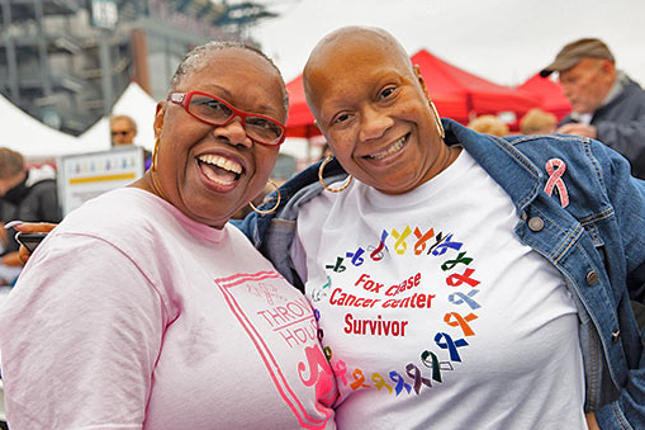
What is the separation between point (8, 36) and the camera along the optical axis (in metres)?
32.8

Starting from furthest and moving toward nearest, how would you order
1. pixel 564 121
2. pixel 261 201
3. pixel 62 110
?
pixel 62 110 → pixel 564 121 → pixel 261 201

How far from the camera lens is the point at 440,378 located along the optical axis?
1.43 m

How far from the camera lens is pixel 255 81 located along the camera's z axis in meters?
1.49

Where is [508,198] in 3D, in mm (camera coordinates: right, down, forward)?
(529, -47, 1580)

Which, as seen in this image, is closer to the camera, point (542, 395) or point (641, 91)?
point (542, 395)

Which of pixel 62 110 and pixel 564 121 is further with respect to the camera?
pixel 62 110

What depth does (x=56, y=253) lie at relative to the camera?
1087 mm

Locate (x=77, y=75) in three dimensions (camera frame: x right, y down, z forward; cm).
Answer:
(-1700, -969, 3731)

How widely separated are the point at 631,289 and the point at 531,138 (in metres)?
0.52

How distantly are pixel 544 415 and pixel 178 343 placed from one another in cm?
95

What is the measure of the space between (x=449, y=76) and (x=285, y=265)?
19.4 ft

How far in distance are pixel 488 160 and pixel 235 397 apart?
98 centimetres

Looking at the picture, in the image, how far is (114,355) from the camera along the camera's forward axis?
1.07 meters

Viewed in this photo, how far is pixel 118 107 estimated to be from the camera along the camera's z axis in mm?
10846

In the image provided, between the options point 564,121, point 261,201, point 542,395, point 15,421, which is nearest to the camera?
point 15,421

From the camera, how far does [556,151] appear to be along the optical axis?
1.64 m

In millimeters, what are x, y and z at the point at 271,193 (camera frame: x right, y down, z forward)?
(-185, -79, 1990)

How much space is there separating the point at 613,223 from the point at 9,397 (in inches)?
59.4

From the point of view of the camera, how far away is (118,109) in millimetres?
10777

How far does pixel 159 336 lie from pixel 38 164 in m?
16.4

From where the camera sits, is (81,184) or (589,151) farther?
(81,184)

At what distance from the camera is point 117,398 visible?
3.47 ft
